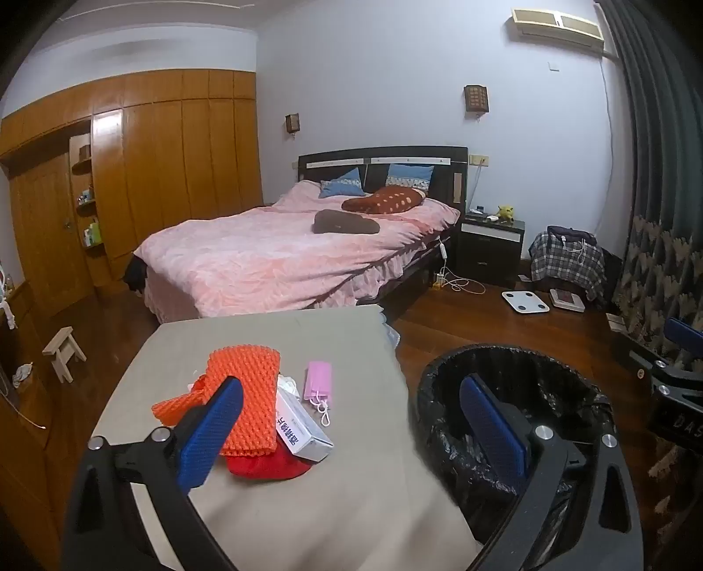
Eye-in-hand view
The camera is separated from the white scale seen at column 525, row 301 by 61 inches.
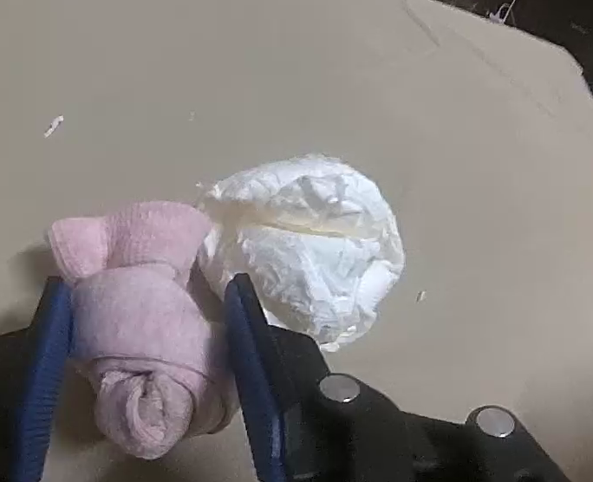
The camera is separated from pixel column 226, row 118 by 8 inches.
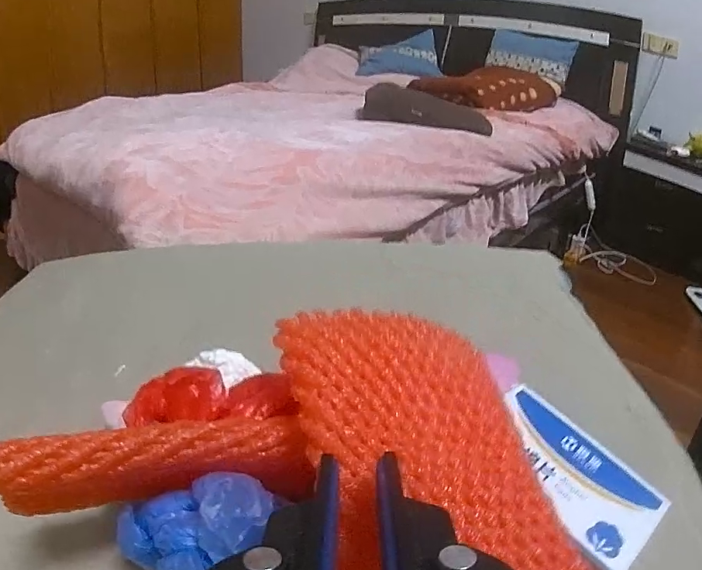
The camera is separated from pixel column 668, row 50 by 62 inches.
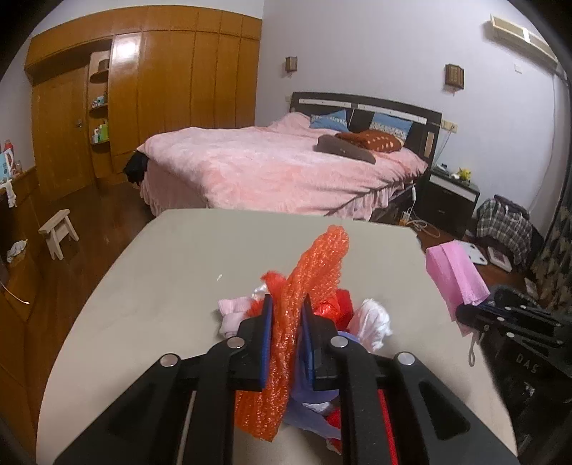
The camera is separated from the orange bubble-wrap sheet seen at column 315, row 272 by 5 inches.
